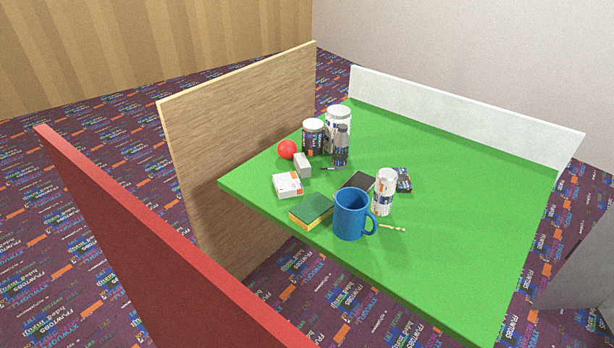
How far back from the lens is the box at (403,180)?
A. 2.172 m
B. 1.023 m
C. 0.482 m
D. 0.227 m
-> B
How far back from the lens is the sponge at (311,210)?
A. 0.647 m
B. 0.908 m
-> B
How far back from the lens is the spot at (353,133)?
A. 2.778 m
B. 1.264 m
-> B
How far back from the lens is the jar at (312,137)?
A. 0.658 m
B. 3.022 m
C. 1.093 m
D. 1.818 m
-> C
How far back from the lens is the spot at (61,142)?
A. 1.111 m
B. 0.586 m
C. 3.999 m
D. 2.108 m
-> B
